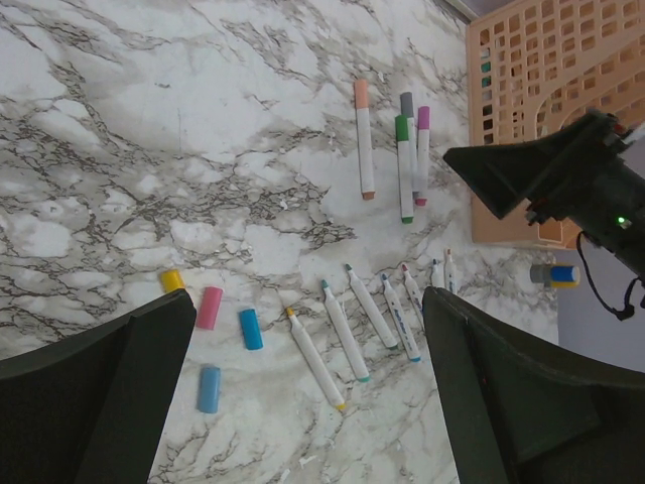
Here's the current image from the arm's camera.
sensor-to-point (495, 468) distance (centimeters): 9
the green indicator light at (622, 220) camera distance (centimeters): 30
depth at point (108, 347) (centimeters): 9
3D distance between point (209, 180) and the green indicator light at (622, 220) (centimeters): 31
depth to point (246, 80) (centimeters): 32
